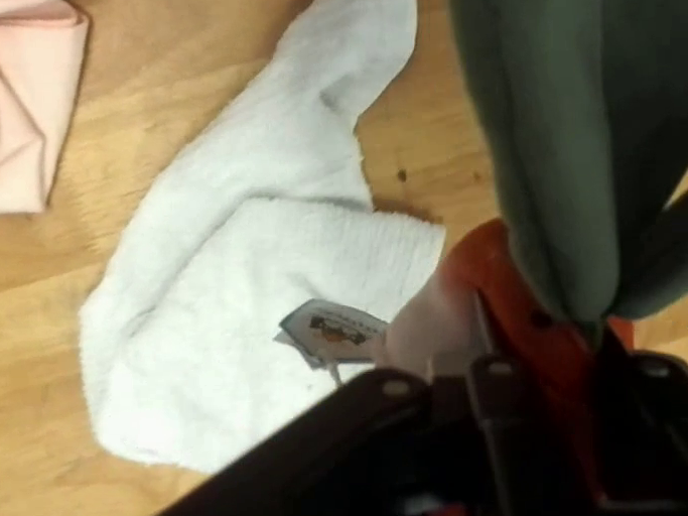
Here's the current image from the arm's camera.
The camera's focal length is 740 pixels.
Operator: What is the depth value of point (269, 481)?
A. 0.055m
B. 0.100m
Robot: B.
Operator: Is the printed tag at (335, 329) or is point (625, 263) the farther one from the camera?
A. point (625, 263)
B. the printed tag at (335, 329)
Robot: B.
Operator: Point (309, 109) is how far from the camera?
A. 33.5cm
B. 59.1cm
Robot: A.
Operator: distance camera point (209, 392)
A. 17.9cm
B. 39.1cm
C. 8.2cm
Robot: B.
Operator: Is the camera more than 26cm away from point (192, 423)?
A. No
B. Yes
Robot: B.
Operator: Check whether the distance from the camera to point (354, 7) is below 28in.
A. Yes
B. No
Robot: A.
